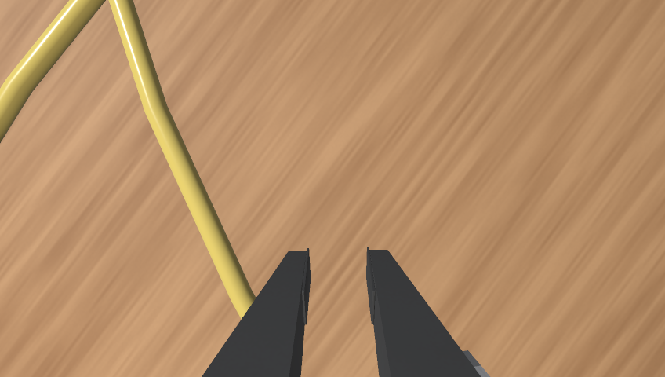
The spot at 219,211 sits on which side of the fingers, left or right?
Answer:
left
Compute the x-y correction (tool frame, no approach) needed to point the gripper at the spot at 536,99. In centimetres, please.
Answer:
right: 6.1 and up: 3.7
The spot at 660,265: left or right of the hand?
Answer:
right
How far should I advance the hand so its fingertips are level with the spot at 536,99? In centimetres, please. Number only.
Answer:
3.2
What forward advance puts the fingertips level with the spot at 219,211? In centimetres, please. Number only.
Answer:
1.7
